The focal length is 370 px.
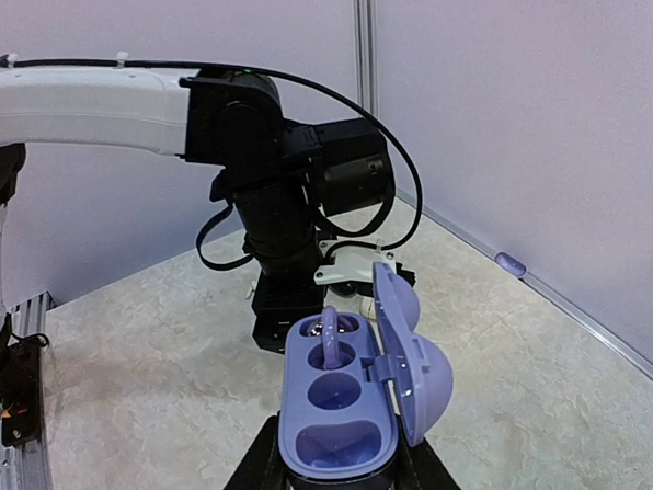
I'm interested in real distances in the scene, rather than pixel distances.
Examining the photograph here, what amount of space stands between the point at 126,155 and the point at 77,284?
0.892 ft

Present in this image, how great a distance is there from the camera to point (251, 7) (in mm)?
528

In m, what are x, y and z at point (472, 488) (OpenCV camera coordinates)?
(0.144, 0.244, 0.299)

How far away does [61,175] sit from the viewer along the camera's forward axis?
19.66 inches

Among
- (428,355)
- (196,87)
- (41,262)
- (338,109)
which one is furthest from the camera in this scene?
(338,109)

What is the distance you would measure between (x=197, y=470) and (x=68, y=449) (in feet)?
0.602

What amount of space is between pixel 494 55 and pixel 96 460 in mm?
742

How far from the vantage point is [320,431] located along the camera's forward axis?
7.5cm

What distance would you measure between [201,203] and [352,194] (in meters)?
0.468

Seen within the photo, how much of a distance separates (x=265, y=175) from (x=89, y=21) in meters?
0.447

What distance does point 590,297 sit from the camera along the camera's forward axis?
45.1cm

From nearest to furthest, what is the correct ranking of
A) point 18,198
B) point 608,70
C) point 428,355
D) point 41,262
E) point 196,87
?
point 428,355 < point 196,87 < point 608,70 < point 18,198 < point 41,262

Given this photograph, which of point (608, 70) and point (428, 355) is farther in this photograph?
point (608, 70)

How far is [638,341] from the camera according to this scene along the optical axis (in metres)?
0.387

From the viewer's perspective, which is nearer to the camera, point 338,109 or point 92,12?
point 92,12

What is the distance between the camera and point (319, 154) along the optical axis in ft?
0.863

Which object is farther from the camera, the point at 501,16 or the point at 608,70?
the point at 501,16

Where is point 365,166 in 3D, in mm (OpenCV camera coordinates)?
(29, -59, 274)

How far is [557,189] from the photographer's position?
17.69 inches

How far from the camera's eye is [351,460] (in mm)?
75

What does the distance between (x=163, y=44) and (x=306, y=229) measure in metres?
0.426

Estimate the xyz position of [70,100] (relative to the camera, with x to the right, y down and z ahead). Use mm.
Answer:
(-173, -96, 198)

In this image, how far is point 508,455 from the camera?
31.9 centimetres
